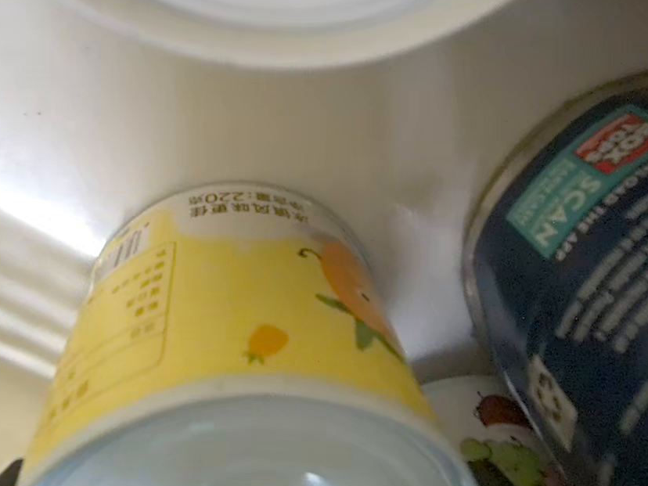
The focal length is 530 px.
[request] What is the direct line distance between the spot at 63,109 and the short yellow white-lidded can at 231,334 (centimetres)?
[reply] 6.3 cm
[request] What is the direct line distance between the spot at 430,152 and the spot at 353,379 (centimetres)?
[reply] 6.6 cm
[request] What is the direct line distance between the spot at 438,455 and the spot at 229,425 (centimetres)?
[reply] 2.8 cm
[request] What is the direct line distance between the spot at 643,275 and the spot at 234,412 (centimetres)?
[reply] 6.5 cm
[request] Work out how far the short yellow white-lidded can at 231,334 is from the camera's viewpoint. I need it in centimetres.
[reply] 7.5 cm
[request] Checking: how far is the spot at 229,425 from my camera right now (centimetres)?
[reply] 6.9 cm
